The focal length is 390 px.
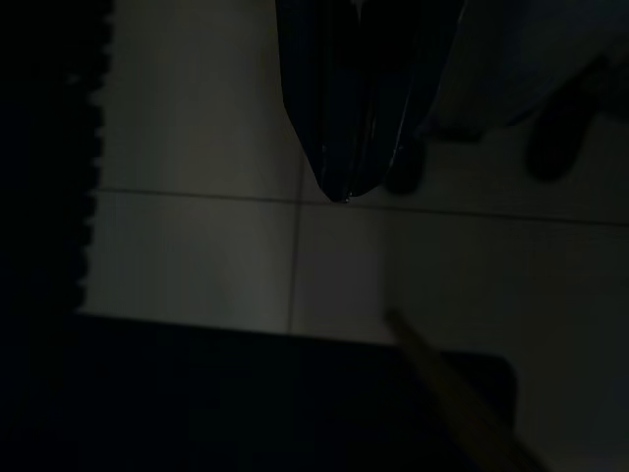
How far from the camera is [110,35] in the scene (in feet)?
2.541

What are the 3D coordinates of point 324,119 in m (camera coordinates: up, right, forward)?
(0.024, 0.001, 0.077)

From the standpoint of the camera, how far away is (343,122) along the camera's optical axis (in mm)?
77

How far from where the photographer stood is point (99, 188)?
0.779 meters

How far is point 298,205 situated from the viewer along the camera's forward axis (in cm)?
71.9

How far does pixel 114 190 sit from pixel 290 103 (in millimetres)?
815

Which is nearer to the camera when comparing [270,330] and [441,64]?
[441,64]

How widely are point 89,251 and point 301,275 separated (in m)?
0.447

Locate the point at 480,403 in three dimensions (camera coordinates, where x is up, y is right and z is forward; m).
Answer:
(-0.168, 0.165, 0.396)

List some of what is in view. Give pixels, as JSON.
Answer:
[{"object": "dark mat", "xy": [197, 393]}]

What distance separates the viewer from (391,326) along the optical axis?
25.12 inches

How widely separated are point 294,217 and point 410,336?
0.980 ft

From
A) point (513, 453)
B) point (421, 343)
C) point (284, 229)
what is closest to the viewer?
point (513, 453)

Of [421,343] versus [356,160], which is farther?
[421,343]

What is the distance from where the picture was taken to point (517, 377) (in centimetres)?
67.6

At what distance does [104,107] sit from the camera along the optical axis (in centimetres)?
77.7

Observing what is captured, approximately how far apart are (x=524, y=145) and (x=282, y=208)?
438mm

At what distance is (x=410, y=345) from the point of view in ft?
1.809
